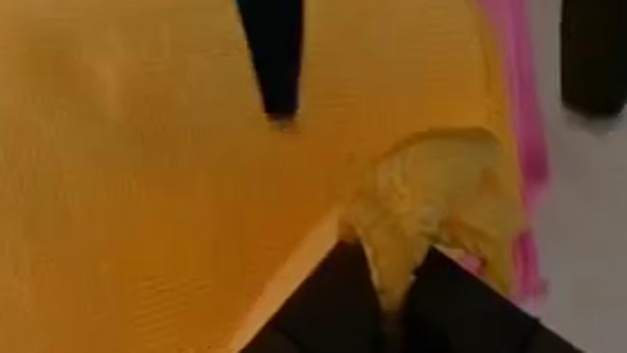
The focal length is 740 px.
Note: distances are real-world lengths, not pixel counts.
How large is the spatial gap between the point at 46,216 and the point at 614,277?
159 mm

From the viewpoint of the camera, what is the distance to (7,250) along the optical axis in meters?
0.182

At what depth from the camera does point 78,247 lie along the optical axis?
18.4cm

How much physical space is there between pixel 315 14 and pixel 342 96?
0.023 meters

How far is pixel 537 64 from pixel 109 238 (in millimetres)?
133

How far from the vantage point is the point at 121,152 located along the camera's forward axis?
0.189 metres

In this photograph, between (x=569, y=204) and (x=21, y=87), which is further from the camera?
(x=569, y=204)

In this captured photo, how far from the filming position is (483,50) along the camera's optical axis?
201mm

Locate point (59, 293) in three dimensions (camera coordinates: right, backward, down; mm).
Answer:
(-62, -182, 28)

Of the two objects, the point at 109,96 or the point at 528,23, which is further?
the point at 528,23

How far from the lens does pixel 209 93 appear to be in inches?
7.54

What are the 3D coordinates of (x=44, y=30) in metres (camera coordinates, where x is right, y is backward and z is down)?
(-0.071, -0.192, -0.038)

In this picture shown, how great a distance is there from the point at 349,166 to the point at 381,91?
0.072 ft

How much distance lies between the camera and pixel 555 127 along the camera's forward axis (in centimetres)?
21.9

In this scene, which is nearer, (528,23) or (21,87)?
(21,87)

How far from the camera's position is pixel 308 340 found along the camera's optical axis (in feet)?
0.235

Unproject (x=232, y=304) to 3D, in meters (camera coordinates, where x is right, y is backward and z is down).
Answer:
(-0.020, -0.184, 0.032)

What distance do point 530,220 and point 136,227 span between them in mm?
111

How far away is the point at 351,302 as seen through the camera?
8.1cm

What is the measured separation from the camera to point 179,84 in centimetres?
19.1
